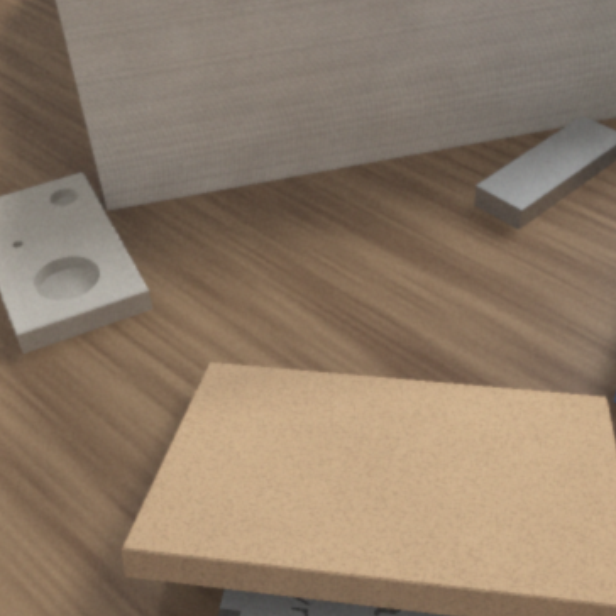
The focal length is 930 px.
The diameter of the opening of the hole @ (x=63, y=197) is 0.012 meters.
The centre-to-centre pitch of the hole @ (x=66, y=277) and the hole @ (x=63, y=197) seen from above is 0.052 meters.
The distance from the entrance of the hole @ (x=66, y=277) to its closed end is 0.006 meters.
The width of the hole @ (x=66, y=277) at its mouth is 0.025 meters.
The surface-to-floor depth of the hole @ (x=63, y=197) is 0.004 meters.
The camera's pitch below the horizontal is 43 deg.
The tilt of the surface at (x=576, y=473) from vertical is 76 deg.
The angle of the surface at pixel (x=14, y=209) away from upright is 90 deg.
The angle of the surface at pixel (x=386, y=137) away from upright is 0 deg.
